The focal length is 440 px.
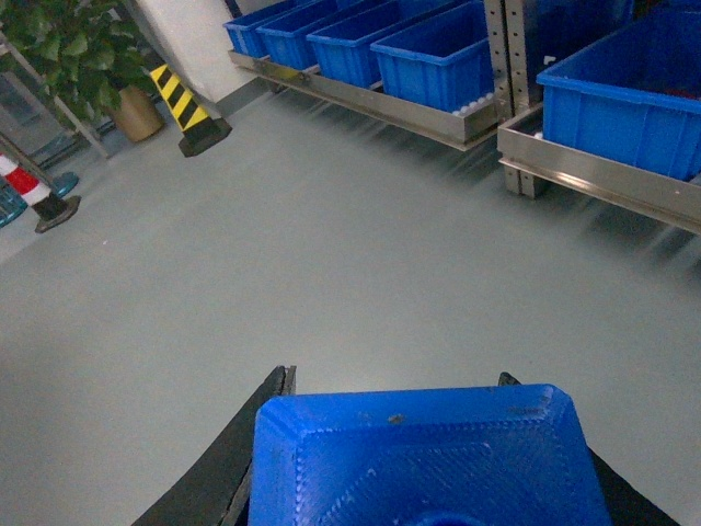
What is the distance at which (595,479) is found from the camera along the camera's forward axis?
6.3 cm

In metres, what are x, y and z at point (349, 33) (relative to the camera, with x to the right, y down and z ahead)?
(-0.041, -1.018, 1.854)

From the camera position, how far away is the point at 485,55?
126.9cm

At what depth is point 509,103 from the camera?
49.45 inches

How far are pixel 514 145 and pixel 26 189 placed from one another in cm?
278.8

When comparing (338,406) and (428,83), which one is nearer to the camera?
(338,406)

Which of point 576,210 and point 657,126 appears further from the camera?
point 576,210

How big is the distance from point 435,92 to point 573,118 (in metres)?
0.471

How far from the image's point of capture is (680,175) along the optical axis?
34.00 inches

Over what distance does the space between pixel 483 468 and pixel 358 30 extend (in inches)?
82.86

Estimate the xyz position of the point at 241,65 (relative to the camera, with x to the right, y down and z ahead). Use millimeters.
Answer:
(-700, -1234, 2593)

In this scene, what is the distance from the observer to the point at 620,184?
0.957 meters

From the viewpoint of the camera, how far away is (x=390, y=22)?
6.379 feet

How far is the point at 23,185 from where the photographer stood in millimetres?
2574

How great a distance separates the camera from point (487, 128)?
1.331 m

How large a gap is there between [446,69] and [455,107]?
12.2 centimetres

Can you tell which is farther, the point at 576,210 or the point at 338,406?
the point at 576,210

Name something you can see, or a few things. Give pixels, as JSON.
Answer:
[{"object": "plant", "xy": [76, 49]}]
